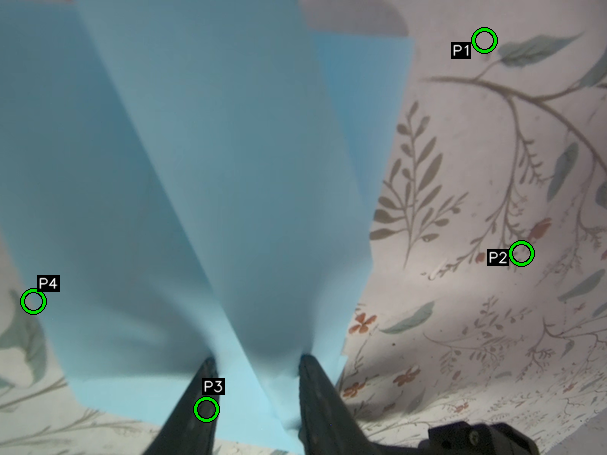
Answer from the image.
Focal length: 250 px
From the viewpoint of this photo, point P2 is 14 centimetres away.
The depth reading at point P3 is 7 centimetres.
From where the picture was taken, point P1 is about 7 centimetres away.
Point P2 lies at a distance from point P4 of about 19 centimetres.
